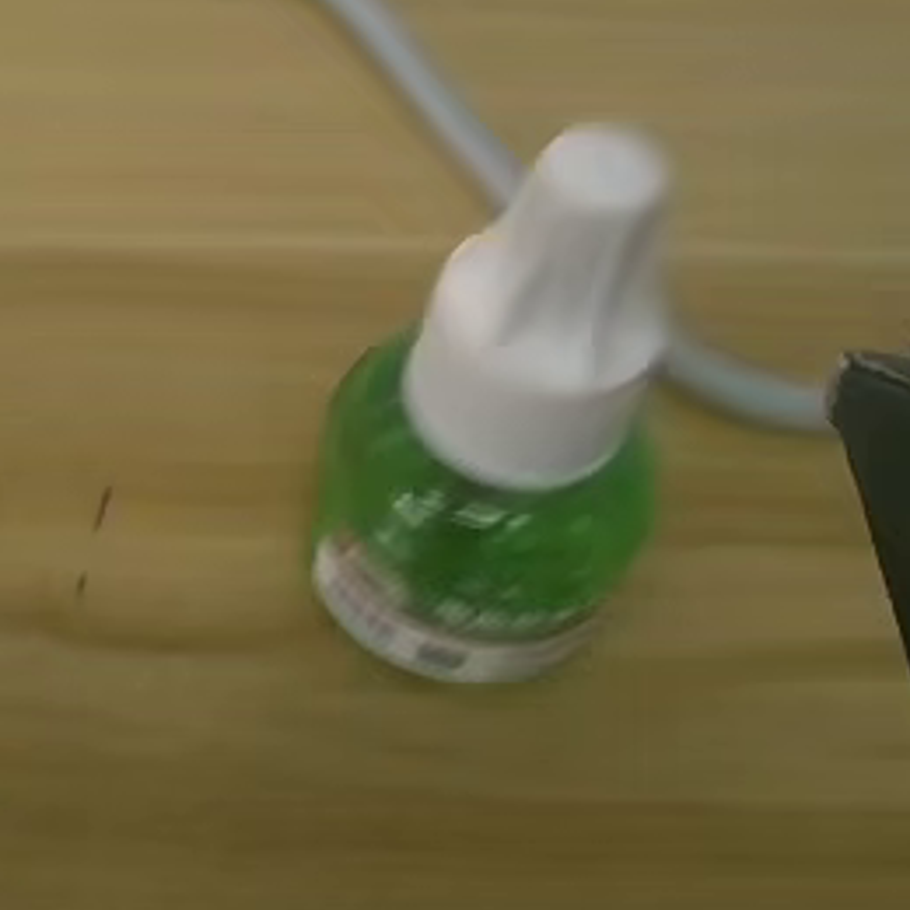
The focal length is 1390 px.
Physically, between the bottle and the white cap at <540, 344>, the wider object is the bottle.
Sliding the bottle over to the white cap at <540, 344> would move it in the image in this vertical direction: up.
